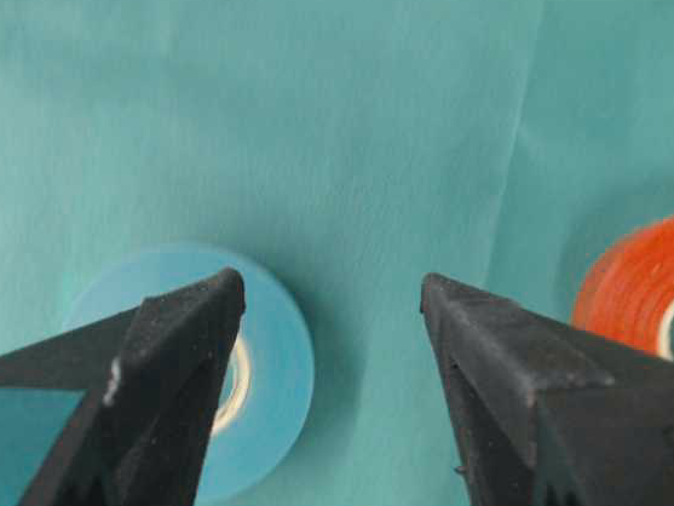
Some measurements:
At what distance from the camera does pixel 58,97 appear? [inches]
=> Roughly 10 in.
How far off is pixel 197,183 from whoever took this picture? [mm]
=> That's 238 mm.
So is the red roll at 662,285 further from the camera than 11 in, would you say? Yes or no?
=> No
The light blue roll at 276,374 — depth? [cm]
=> Depth: 23 cm.
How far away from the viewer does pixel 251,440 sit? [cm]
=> Somewhere near 22 cm.
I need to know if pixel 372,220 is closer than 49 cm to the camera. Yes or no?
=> Yes
